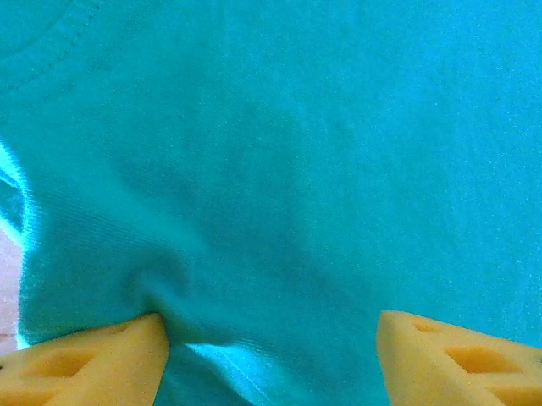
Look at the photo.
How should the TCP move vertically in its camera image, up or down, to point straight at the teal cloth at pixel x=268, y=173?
Up.
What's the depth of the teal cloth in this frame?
~4 in.
